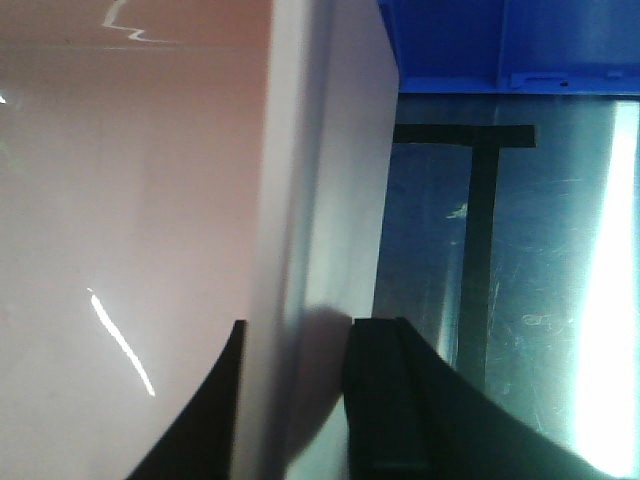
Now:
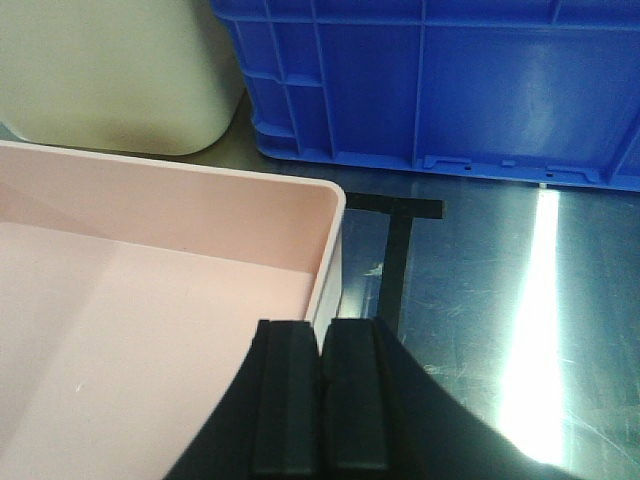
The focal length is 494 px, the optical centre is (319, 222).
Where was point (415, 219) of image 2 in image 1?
[502, 149]
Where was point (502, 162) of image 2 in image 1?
[607, 73]
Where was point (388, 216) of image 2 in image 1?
[470, 149]
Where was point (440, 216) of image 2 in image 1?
[532, 144]
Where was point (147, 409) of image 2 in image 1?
hidden
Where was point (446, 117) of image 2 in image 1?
[541, 25]
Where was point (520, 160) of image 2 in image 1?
[630, 69]
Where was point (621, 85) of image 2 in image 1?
out of view
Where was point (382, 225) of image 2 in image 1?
[464, 160]
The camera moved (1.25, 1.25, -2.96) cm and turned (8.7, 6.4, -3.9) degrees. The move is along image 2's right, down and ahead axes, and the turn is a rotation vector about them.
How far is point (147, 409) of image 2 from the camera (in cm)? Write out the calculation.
Match in image 1: hidden, so can't triangulate
Depth by eye ~ 30.8 cm
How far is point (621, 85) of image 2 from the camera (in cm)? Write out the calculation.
Match in image 1: out of view, so can't triangulate
Depth by eye ~ 30.0 cm
